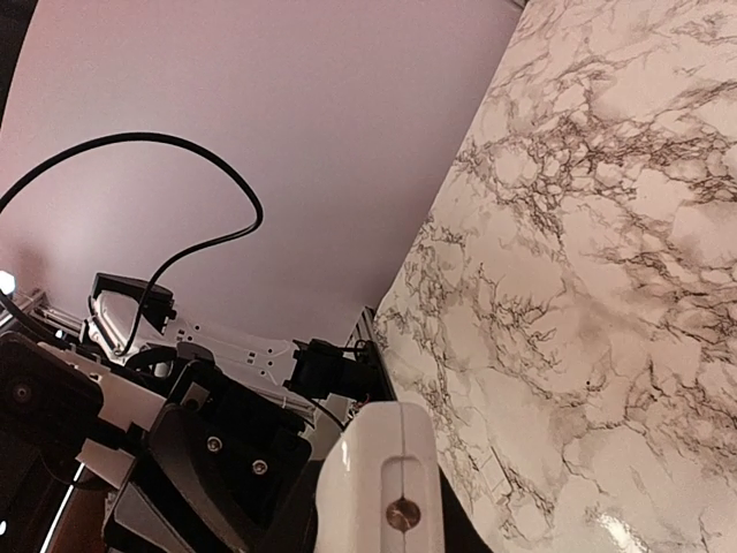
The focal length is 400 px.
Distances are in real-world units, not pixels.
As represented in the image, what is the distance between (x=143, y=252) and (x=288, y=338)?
0.354 meters

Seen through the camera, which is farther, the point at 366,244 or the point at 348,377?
the point at 366,244

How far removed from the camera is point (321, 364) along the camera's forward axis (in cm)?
58.2

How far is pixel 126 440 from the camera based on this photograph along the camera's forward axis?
0.146m

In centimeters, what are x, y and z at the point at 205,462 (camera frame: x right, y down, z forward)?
(-5.2, 6.4, 11.7)

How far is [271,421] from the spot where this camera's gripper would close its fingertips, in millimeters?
93

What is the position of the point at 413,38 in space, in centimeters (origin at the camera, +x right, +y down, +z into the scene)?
(10.2, -43.7, 64.7)

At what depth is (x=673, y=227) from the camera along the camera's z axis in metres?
0.228

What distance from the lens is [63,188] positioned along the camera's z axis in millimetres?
645

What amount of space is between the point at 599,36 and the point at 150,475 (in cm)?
57.8

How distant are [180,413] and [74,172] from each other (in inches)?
29.68

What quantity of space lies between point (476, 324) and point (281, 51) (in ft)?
1.843

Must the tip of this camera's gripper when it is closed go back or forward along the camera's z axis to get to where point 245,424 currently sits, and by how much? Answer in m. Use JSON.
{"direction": "forward", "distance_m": 0.077}

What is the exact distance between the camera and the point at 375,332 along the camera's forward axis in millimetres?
727

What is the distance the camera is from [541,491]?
0.841ft

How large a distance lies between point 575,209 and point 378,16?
52.7 centimetres

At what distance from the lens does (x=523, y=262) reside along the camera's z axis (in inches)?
15.67

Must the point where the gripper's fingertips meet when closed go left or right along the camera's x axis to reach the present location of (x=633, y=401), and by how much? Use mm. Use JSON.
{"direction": "right", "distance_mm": 185}

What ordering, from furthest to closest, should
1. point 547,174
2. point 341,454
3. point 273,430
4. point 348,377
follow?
1. point 348,377
2. point 547,174
3. point 273,430
4. point 341,454

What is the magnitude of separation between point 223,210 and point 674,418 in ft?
2.379

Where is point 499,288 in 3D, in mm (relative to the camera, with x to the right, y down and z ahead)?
(155, 17, 421)

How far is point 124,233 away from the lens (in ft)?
2.288

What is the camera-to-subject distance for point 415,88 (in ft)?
2.217

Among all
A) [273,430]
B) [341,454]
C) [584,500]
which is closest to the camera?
[341,454]

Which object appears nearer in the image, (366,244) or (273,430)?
(273,430)

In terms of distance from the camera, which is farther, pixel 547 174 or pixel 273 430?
pixel 547 174

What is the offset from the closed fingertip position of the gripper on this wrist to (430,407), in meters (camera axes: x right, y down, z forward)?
(0.084, 0.112, 0.368)
